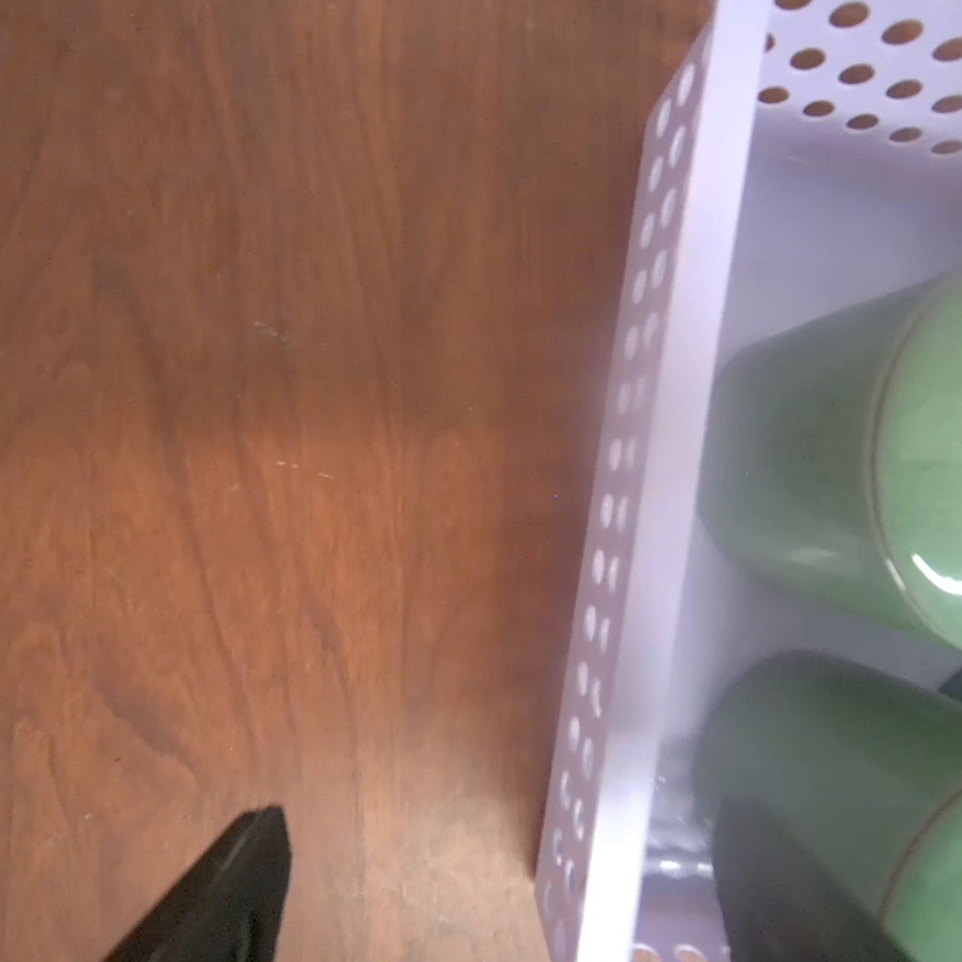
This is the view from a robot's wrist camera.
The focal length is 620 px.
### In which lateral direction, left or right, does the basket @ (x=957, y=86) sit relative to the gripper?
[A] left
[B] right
B

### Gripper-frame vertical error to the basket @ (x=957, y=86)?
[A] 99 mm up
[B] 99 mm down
A

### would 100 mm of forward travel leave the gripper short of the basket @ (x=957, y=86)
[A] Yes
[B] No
A

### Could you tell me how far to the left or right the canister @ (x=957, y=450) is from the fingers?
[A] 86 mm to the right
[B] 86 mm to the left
A

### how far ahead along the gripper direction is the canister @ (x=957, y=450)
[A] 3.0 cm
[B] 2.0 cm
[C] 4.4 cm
C

